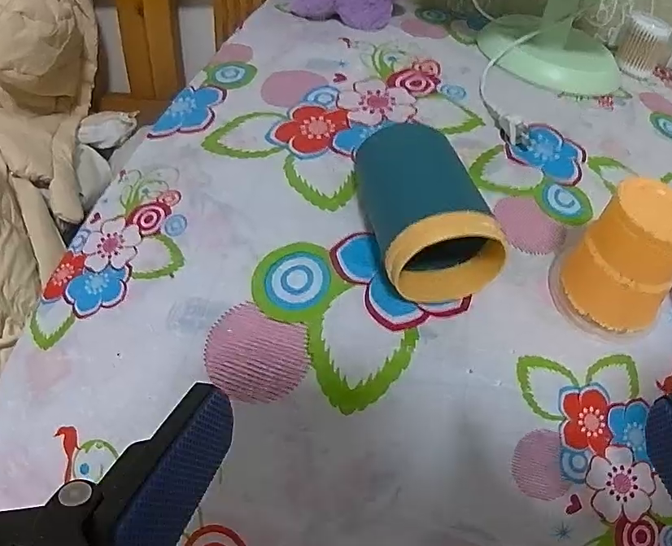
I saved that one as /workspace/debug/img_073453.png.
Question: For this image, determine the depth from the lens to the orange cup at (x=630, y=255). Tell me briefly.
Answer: It's 22.9 cm away.

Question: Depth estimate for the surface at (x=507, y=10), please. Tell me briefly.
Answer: The surface at (x=507, y=10) sits about 56.3 cm away.

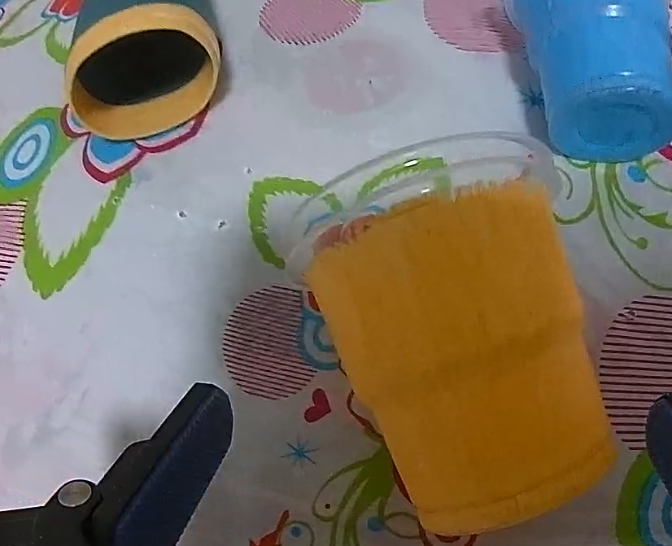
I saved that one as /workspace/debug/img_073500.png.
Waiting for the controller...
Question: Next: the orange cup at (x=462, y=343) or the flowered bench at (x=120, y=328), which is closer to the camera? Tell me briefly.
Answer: The orange cup is nearer the lens.

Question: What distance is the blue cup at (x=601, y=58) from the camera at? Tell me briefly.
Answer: Its depth is about 14.3 cm.

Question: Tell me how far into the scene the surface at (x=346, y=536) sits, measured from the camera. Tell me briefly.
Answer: 13.6 cm or so.

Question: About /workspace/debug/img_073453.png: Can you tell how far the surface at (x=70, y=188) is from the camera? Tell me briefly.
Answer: Its depth is about 50.2 cm.

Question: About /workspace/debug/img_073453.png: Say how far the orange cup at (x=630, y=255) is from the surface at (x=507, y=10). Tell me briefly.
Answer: Around 47.9 cm.

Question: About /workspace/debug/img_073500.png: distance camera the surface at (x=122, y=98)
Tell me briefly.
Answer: Approximately 21.1 cm.

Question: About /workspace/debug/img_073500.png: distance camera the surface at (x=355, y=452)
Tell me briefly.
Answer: Its depth is about 14.7 cm.

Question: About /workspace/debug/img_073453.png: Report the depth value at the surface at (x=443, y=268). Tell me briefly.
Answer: I'd say 29.6 cm.

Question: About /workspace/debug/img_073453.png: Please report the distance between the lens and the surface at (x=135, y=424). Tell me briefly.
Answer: That's 23.1 cm.

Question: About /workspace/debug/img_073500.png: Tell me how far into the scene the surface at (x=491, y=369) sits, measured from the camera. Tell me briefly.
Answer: Estimated at 9.7 cm.

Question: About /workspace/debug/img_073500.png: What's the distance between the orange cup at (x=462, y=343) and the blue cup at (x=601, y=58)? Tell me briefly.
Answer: That's roughly 11.8 cm.

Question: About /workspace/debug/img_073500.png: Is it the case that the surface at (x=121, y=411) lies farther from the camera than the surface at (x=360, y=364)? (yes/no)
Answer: Yes

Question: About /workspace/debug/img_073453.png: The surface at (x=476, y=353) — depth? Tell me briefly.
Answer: Estimated at 26.2 cm.

